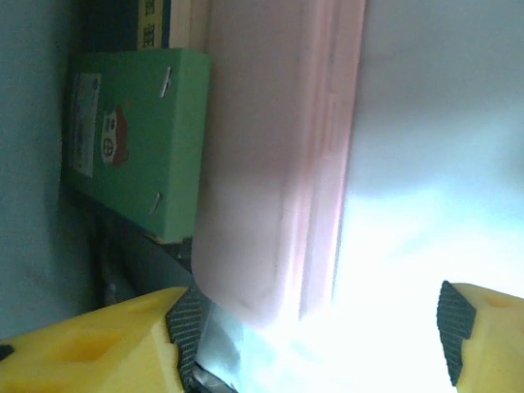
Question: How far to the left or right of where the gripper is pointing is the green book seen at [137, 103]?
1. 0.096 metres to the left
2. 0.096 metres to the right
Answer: 1.

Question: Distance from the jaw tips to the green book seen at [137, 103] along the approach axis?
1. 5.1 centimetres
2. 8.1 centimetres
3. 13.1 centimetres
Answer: 3.

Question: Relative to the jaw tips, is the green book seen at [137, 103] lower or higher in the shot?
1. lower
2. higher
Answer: 2.

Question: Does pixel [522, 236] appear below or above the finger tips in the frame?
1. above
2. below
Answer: 1.

